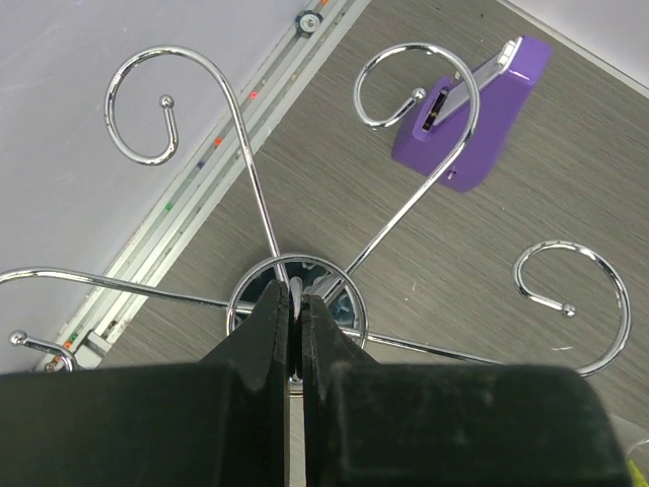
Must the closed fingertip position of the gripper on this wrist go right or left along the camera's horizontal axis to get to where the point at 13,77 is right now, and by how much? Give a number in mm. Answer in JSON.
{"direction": "left", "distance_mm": 185}

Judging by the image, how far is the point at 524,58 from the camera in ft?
1.132

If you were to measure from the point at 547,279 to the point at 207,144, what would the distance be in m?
0.451

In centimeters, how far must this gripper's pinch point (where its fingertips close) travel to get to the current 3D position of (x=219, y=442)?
11.7

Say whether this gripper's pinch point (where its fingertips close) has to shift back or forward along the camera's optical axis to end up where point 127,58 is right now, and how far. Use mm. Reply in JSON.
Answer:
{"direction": "forward", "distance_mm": 193}

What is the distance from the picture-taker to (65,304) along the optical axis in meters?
0.492

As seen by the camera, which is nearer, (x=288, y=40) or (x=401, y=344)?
(x=401, y=344)

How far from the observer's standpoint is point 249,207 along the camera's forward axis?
0.516m

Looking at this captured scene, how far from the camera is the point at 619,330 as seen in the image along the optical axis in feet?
1.698

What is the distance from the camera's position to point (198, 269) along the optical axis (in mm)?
503

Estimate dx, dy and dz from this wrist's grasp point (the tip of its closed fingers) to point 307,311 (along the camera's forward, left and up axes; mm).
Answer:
(-34, -4, 1)

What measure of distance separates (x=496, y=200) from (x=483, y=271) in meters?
0.088

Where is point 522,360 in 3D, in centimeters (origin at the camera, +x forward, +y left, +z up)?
(51.2, -22.9, -13.5)

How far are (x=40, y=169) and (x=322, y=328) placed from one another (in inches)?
12.82

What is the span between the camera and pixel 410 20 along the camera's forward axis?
1.839ft

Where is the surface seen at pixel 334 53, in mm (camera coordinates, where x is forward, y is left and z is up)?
(548, -12, 238)

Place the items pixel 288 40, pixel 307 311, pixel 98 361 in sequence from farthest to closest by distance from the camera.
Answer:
pixel 288 40, pixel 98 361, pixel 307 311

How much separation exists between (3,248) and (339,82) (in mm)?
399

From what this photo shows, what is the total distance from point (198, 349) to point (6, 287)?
0.648ft

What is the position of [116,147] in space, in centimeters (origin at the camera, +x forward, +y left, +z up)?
(40.3, 19.6, 9.0)

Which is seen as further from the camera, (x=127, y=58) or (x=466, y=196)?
(x=466, y=196)

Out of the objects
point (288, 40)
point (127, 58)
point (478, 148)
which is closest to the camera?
point (127, 58)

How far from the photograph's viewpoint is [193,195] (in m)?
0.533

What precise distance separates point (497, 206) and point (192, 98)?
1.236ft

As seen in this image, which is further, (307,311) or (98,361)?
(98,361)

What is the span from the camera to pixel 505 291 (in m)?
0.522

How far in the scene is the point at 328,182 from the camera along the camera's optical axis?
0.526 meters
